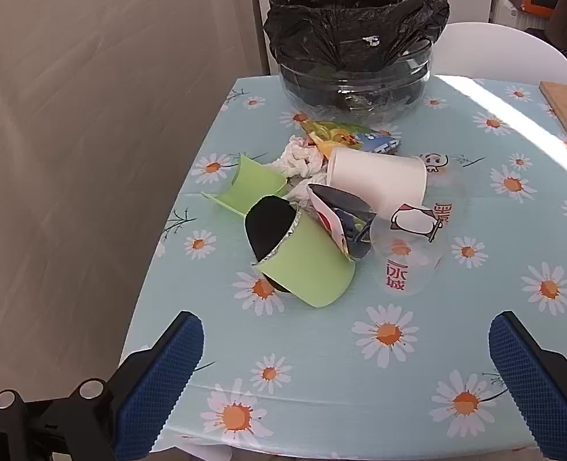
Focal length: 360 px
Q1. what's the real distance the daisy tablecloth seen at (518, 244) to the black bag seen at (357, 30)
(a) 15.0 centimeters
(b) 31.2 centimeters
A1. (b)

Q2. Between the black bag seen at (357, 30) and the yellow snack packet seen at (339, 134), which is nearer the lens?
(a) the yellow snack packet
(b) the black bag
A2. (b)

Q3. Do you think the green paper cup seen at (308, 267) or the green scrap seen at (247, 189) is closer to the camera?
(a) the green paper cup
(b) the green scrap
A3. (a)

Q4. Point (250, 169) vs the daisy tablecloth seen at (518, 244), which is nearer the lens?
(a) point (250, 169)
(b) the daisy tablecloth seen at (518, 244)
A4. (b)

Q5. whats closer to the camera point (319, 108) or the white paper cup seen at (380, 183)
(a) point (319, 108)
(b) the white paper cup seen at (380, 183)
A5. (b)

